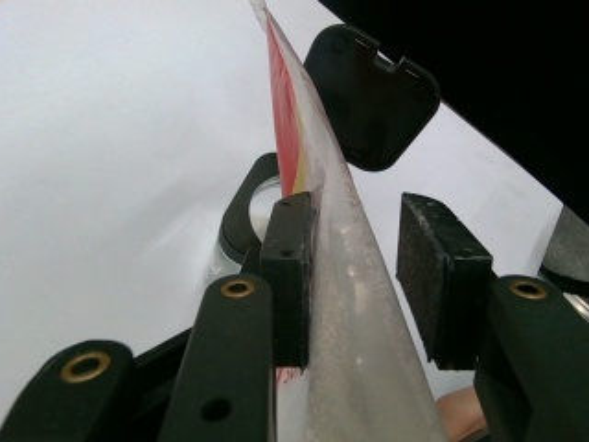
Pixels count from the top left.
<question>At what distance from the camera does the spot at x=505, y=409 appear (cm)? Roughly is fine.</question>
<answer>7 centimetres, roughly.</answer>
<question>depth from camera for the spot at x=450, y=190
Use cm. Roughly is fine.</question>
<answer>The camera is 39 centimetres from the spot at x=450, y=190.</answer>
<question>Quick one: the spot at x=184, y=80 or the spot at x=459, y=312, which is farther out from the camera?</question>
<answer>The spot at x=184, y=80, by depth.</answer>
